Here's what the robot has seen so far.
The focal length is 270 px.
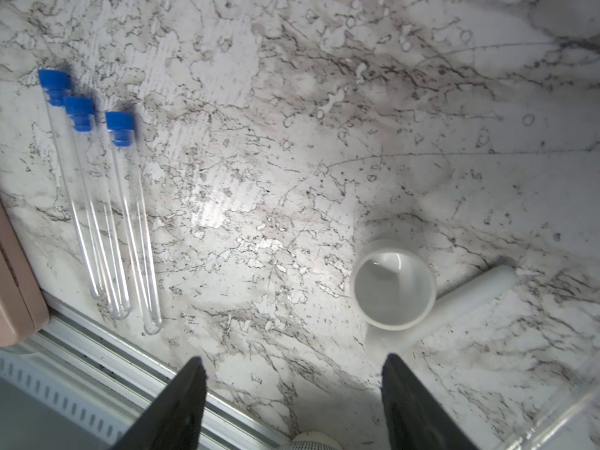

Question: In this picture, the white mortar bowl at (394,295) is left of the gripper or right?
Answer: right

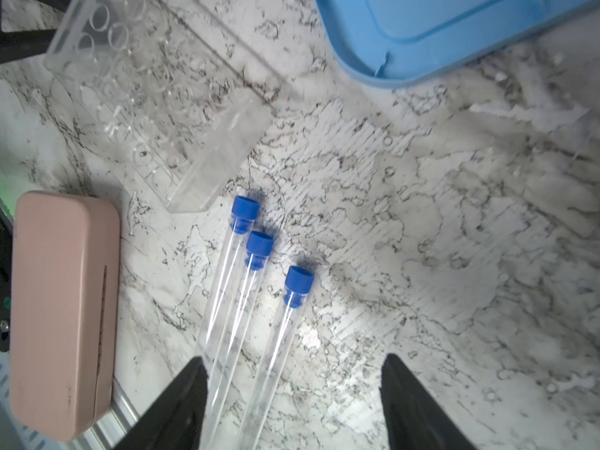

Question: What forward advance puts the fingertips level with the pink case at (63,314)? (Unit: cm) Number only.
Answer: 7.8

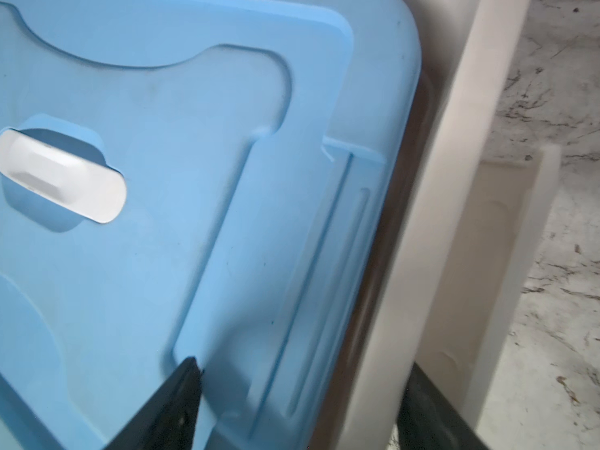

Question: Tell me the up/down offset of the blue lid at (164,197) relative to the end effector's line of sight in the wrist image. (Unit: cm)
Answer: up by 4.3

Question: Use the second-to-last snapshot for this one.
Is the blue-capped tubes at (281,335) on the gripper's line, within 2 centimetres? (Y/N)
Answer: N

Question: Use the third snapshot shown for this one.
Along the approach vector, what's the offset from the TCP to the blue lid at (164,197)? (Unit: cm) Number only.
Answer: 4.7

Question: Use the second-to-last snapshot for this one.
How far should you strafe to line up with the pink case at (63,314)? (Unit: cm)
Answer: left by 15.2

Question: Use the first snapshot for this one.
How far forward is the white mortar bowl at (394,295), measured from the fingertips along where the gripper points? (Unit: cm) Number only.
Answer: 6.9

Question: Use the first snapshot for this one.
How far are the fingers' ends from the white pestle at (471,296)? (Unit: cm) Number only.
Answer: 13.0

